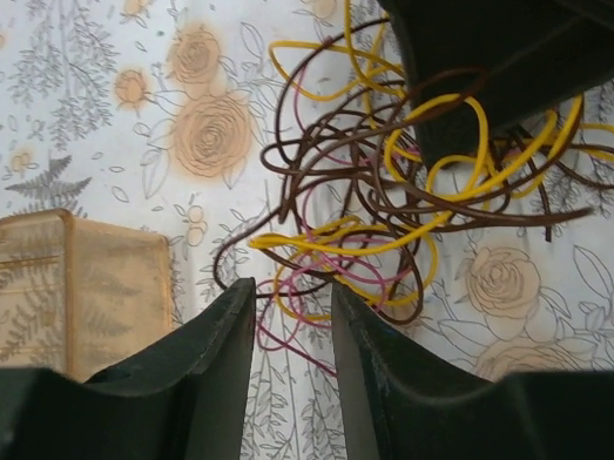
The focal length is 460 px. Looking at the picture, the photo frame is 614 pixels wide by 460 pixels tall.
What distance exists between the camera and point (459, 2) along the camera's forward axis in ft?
0.360

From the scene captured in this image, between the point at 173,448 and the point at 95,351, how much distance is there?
12.8 cm

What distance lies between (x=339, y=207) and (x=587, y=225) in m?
0.092

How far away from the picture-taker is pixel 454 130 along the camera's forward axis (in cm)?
14.9

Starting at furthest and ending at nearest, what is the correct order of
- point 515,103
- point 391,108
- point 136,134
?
point 136,134 → point 391,108 → point 515,103

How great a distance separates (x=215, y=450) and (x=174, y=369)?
1.8 cm

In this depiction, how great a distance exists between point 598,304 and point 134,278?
0.594 feet

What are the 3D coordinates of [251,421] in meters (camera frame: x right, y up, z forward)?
(-0.024, -0.084, 0.198)

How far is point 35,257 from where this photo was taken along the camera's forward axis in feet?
0.801

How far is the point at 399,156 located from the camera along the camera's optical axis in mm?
185

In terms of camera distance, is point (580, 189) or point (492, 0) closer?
point (492, 0)

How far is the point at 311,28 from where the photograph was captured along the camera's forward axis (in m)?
0.207

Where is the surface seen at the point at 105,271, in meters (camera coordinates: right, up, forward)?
(-0.078, -0.016, 0.177)

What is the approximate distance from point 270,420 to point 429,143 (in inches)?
5.15

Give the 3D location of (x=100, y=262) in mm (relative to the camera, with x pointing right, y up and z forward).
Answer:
(-79, -12, 174)

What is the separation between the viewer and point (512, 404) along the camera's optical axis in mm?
35

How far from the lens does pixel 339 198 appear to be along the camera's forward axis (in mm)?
195

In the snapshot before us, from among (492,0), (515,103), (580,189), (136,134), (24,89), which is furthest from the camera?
(24,89)

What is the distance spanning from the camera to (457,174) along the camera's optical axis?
181 mm

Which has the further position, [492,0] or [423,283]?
[423,283]

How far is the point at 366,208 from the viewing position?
189mm

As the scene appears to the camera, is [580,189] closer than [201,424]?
No

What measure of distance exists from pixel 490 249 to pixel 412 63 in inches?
3.30
